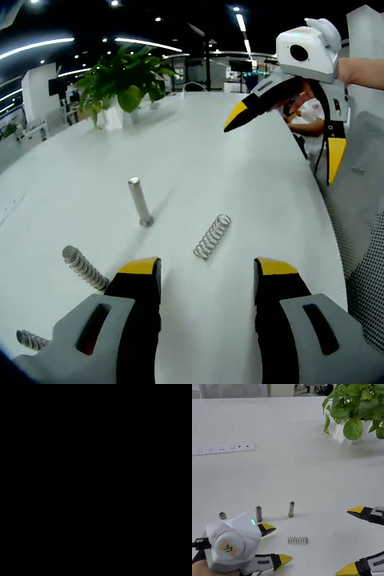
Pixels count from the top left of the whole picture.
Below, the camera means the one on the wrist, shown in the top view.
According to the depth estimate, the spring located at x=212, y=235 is 164 mm from the camera.
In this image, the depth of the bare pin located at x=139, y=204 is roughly 167 mm.
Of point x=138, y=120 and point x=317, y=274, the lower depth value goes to point x=317, y=274.
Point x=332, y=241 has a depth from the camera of 137 mm.
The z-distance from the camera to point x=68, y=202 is 226 mm.
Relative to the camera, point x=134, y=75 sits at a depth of 403 mm.
